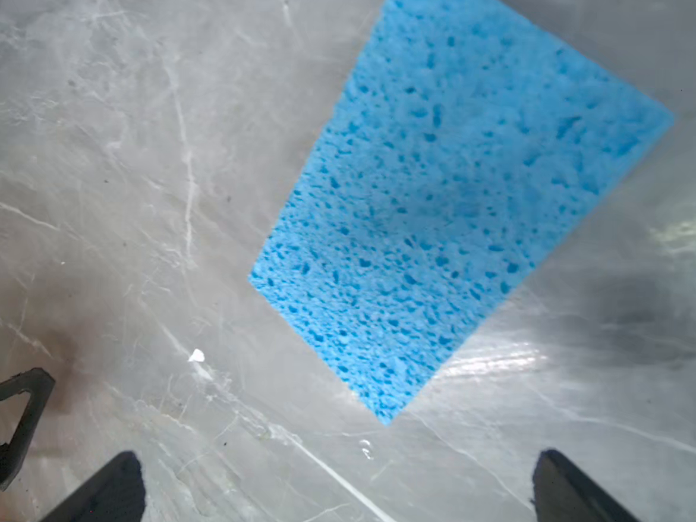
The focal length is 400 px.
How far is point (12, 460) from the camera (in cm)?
26.8
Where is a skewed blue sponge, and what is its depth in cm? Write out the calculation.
Pixel: (483, 134)
Endpoints: (329, 365), (544, 32)
Span in the image = √((544 − 329)² + (365 − 32)²) = 396 px
True span ≈ 12.1 cm
Depth = focal length × true span ÷ span in the image = 400 × 12.1 ÷ 396 = 12.2 cm
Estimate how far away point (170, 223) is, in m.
0.208
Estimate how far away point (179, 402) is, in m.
0.240
